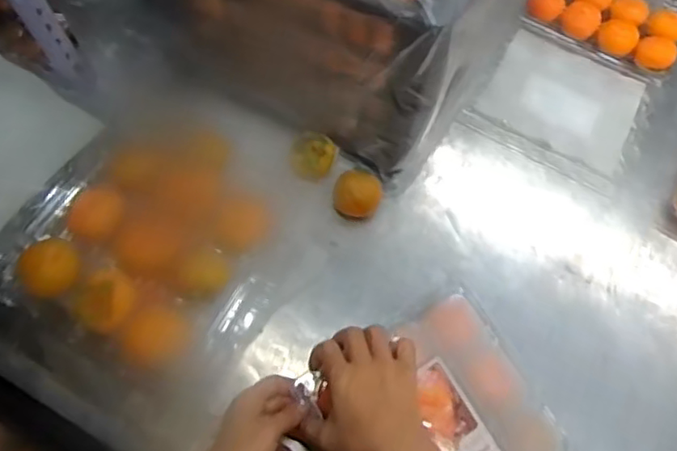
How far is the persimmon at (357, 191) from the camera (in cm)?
68.7
